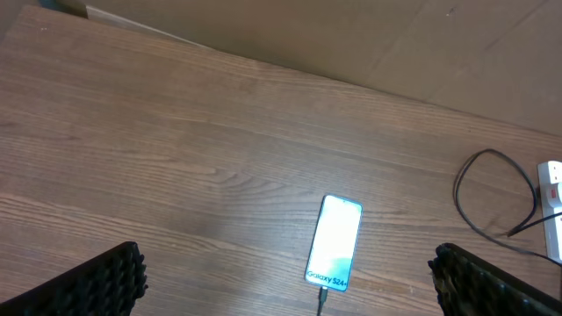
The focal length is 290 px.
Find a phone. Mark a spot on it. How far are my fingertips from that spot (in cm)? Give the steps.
Where the fingertips would meet: pixel (279, 259), depth ~ 9.5 cm
Phone: pixel (332, 249), depth ~ 50.5 cm
Ahead = object depth - fingertip depth = 50.5 - 9.5 = 41.0 cm
Right of the fingertips ~ 9.0 cm
Down from the fingertips ~ 12.8 cm
Straight-line distance = sqrt(ahead**2 + right**2 + down**2) = sqrt(41.0**2 + 9.0**2 + 12.8**2) = 43.9 cm
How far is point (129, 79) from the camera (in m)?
0.561
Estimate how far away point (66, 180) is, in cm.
48.8
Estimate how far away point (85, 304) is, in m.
0.072
